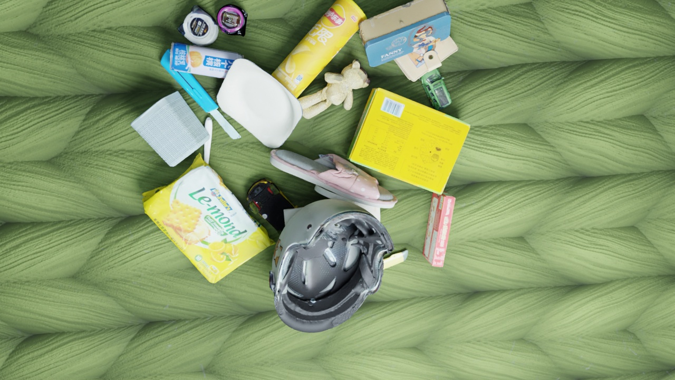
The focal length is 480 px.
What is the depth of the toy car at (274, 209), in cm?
101.7
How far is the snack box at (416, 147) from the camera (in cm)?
99.5
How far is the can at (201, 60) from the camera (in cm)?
93.5
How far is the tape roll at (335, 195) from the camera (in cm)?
99.7
